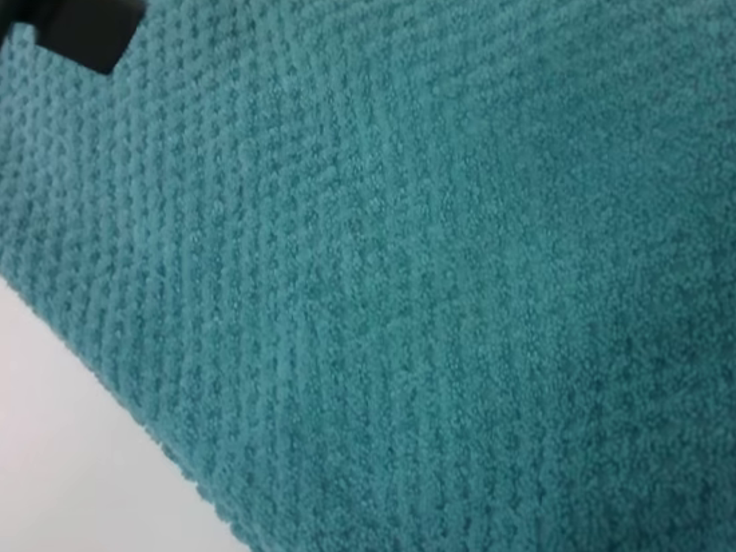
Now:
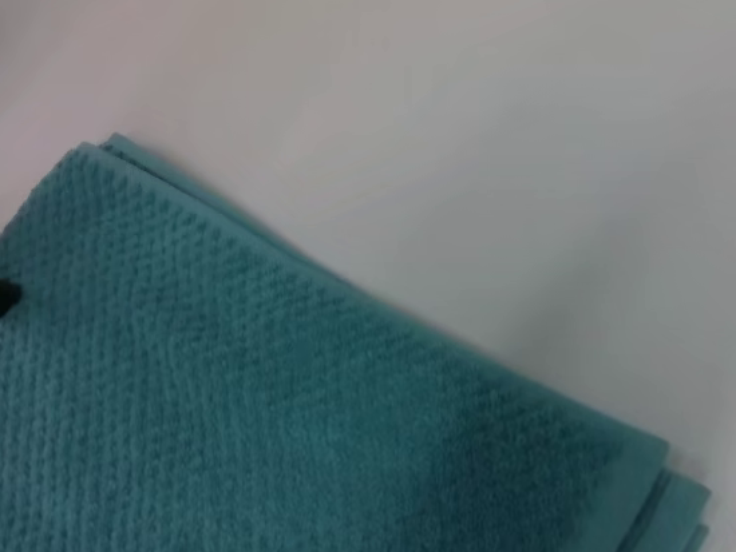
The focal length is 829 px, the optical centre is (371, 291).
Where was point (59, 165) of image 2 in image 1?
out of view
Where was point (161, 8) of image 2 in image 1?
out of view
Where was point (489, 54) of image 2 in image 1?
out of view
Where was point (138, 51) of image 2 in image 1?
out of view
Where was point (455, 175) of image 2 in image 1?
out of view
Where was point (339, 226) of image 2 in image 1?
out of view
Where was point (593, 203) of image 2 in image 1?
out of view
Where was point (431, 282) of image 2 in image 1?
out of view
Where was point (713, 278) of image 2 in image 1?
out of view
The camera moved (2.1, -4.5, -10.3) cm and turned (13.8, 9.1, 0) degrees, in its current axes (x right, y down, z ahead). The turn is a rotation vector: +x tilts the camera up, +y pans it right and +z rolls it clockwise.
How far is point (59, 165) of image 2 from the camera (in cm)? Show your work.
Same point in image 1: out of view, so can't triangulate
Depth ~ 36.9 cm
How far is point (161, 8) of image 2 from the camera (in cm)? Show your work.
Same point in image 1: out of view, so can't triangulate
Depth ~ 37.8 cm
